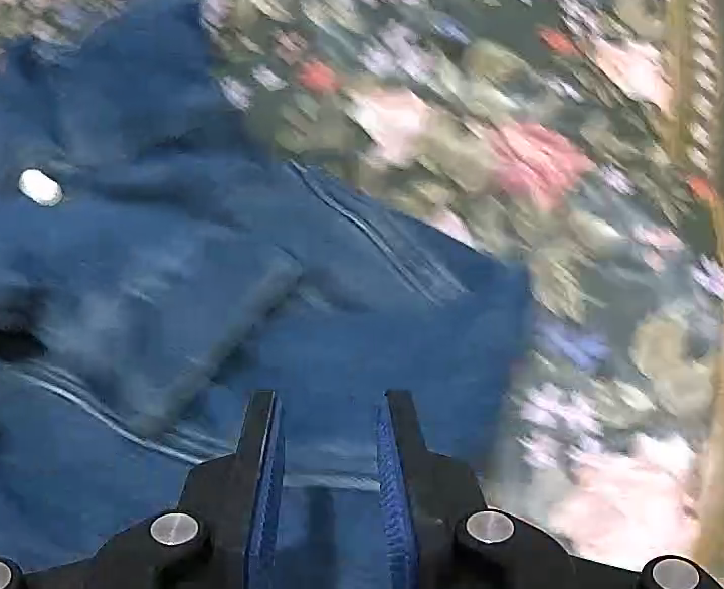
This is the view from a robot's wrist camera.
Which of the spot at (554,191) and the spot at (11,93) is at the front, depth-wise?
(A) the spot at (11,93)
(B) the spot at (554,191)
(B) the spot at (554,191)
Is the spot at (323,128) nearer the camera than the spot at (567,455) is?
(A) Yes
(B) No
(B) No
From where this photo was taken, how far away is the spot at (409,20)?
(A) 0.308 m
(B) 0.066 m
(C) 0.142 m
(D) 0.030 m
(A) 0.308 m
How far does the camera sit from the spot at (523,206)?
(A) 0.586 m
(B) 0.858 m
(C) 0.400 m
(D) 0.273 m
(D) 0.273 m
The spot at (550,333) — depth?
(A) 0.037 m
(B) 0.134 m
(C) 0.071 m
(D) 0.255 m
(D) 0.255 m
